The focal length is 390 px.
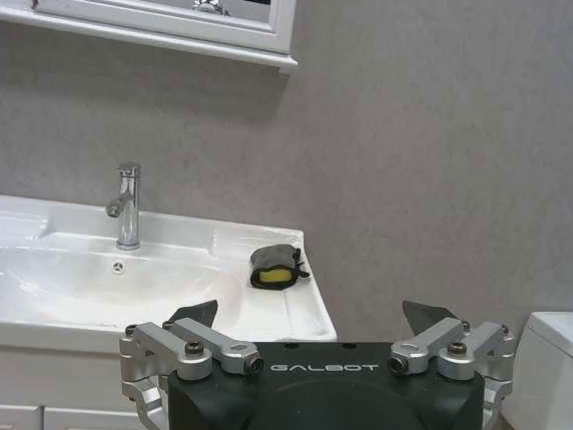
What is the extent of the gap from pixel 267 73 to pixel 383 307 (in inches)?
22.29

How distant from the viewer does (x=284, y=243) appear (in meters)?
0.806

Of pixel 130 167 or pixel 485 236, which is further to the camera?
pixel 485 236

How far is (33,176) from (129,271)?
0.875 ft

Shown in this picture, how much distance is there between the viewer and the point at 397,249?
851 mm

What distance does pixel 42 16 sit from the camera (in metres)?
0.615

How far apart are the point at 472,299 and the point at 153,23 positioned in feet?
2.828

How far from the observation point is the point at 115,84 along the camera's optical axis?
0.716 m

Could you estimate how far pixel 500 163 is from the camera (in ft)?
2.637

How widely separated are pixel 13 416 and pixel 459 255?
2.725 feet

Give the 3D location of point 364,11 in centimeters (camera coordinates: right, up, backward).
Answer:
(14.0, 36.7, -69.9)

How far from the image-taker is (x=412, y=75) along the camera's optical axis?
73.8cm

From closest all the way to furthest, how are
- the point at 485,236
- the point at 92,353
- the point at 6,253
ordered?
the point at 92,353 < the point at 6,253 < the point at 485,236

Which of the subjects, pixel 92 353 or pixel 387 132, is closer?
pixel 92 353

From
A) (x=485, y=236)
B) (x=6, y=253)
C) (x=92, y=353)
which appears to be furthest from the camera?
(x=485, y=236)

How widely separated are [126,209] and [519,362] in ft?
3.082

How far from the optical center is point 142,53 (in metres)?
0.702

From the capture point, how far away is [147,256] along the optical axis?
0.756 metres

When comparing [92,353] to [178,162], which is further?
[178,162]

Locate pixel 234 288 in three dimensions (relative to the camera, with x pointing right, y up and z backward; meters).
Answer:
(-0.090, -0.128, -0.686)

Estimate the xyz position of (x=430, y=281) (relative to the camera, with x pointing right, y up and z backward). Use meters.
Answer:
(0.328, -0.151, -0.881)

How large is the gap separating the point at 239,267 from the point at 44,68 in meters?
0.501

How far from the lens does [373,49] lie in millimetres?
720
